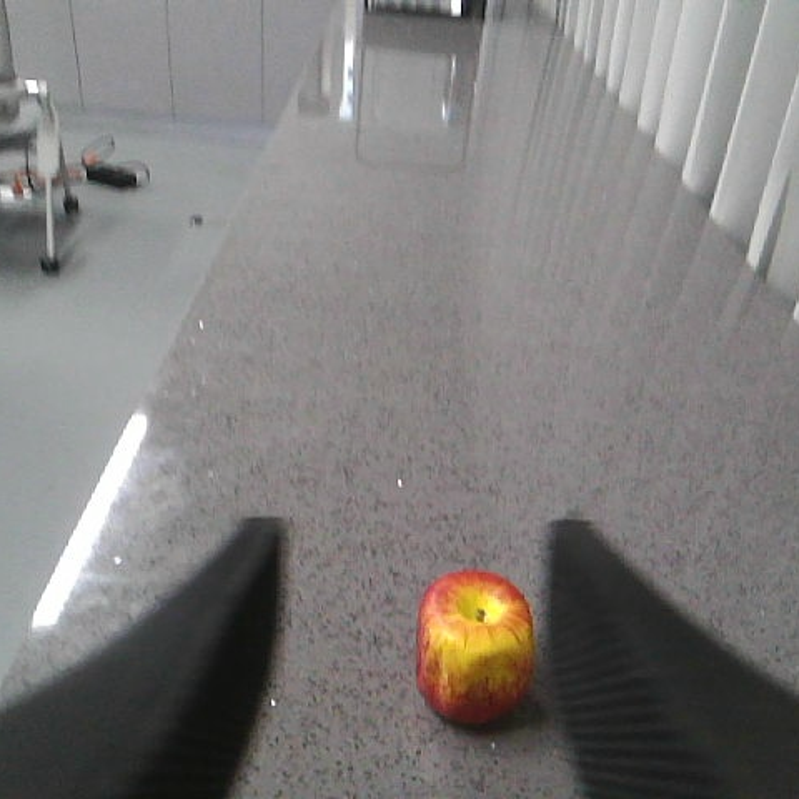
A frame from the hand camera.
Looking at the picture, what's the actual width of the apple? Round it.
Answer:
6 cm
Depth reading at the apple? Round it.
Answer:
Close to 44 cm.
